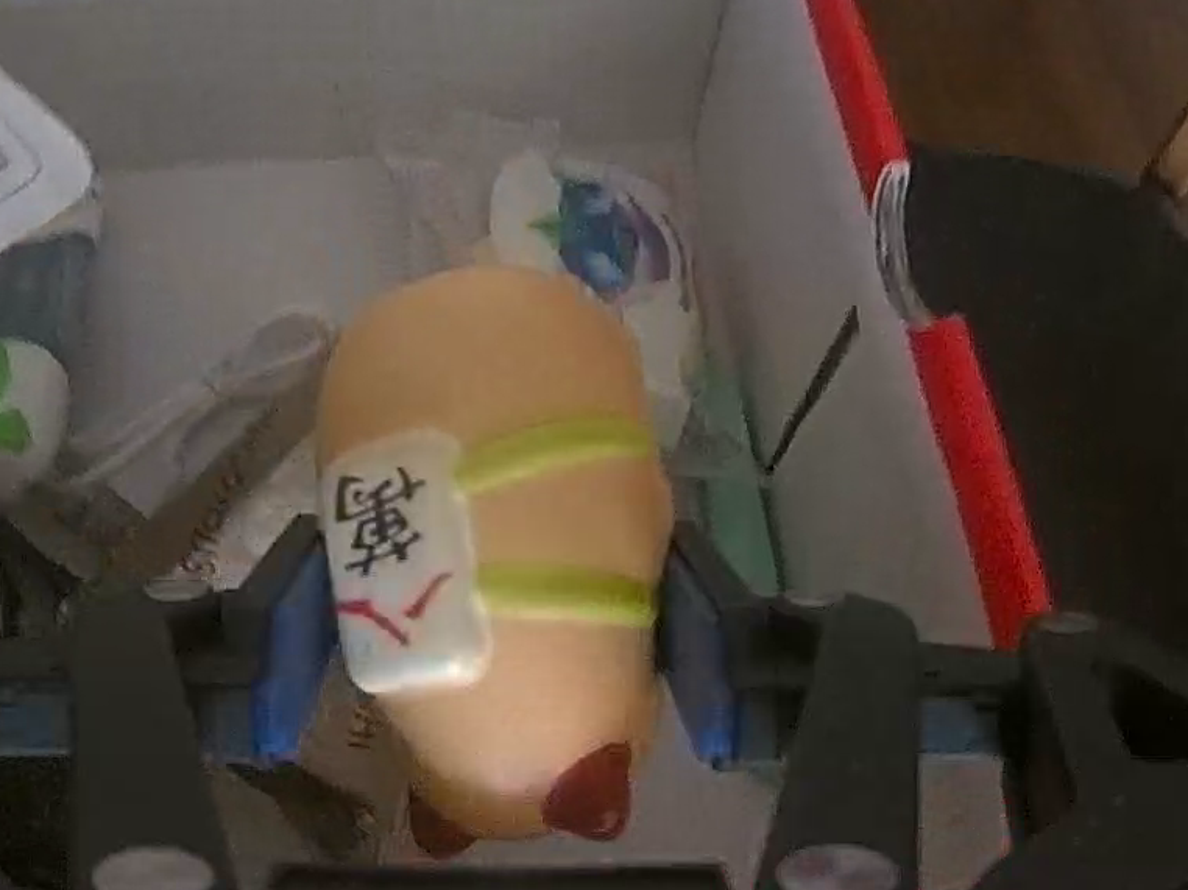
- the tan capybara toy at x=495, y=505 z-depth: 12 cm.
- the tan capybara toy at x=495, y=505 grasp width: 4 cm.
